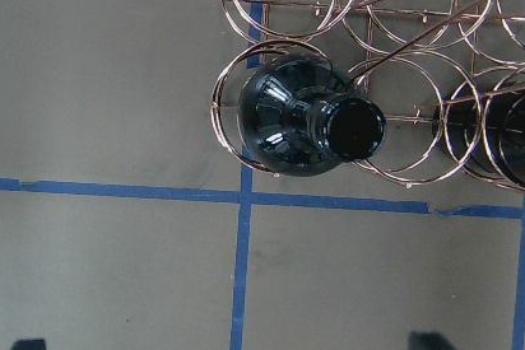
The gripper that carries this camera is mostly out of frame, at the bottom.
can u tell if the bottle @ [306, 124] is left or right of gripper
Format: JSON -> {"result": "right"}
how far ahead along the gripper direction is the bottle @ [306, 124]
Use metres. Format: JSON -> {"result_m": 0.125}
